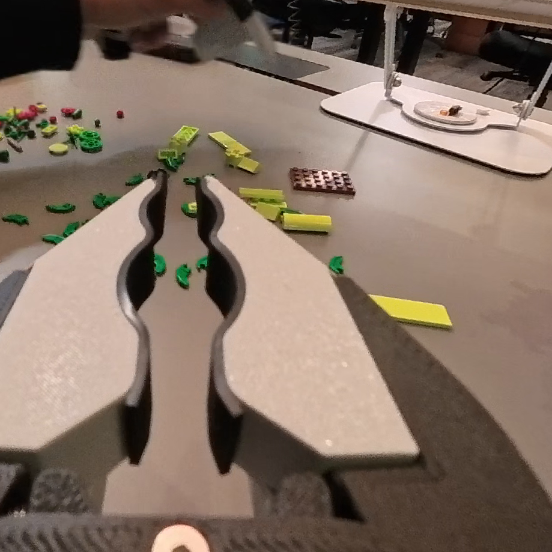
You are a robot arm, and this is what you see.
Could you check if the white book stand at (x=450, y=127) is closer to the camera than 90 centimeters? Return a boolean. true
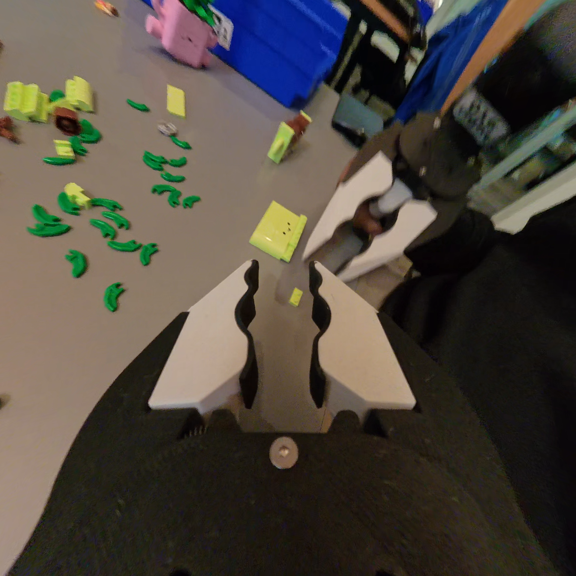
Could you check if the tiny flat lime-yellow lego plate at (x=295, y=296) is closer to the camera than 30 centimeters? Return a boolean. true
